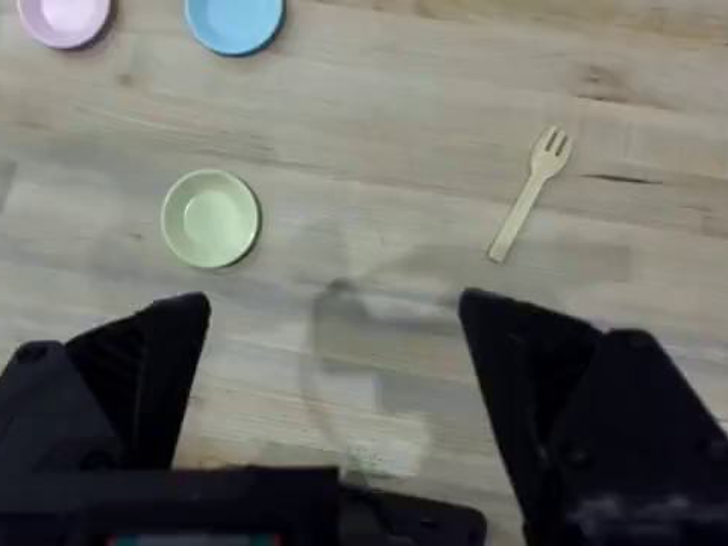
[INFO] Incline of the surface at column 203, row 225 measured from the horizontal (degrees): 2 degrees
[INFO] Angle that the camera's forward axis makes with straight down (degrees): 1 degree
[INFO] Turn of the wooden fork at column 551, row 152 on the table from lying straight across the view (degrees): 62 degrees
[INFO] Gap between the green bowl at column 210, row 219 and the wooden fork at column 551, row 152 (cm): 18.0 cm
